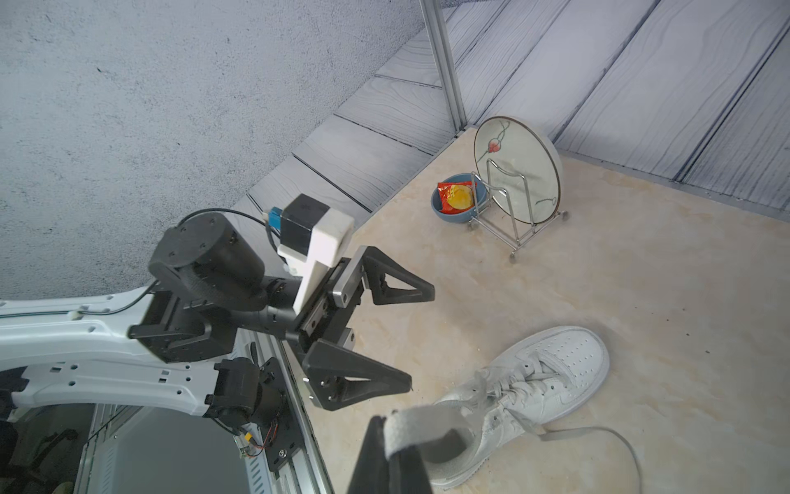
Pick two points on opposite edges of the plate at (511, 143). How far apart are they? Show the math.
Real span: about 16.8 cm
Edges: (485, 121), (557, 209)
Apparent span = sqrt((557 - 485)^2 + (209 - 121)^2) = 114 px
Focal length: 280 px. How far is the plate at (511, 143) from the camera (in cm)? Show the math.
Depth = focal length * real span / apparent span = 280 * 16.8 / 114 = 41.3 cm
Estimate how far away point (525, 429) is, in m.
0.30
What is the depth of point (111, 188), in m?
0.49
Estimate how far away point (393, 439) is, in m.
0.08
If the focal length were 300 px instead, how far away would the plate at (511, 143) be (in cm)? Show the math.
Depth = focal length * real span / apparent span = 300 * 16.8 / 114 = 44.2 cm
